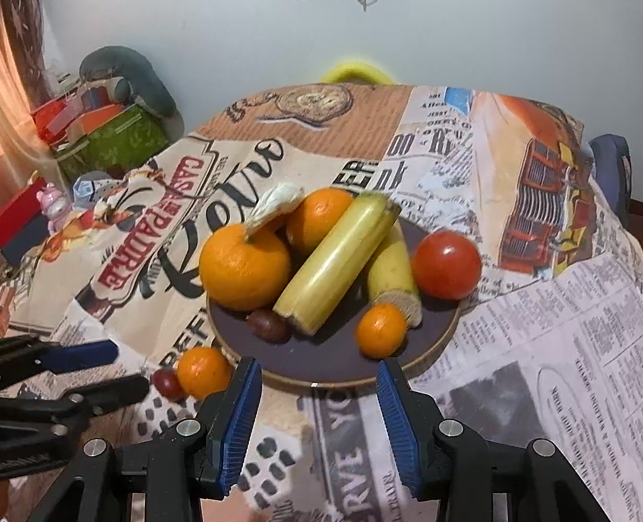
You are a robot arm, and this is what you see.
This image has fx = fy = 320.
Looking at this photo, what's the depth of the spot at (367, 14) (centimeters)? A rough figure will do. 93 cm
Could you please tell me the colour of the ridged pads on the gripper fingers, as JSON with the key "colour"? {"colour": "blue"}
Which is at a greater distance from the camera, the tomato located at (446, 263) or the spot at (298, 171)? the spot at (298, 171)
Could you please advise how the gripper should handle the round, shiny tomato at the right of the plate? Please grip it gently around its sides so that its skin doesn't bruise or split.
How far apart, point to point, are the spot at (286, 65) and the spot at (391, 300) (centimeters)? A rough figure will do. 129 cm
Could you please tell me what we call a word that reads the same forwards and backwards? A palindrome
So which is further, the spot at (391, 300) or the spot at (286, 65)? the spot at (286, 65)
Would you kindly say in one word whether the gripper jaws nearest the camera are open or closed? Open
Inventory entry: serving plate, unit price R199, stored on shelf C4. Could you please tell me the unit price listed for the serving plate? The unit price listed for the serving plate is R199.
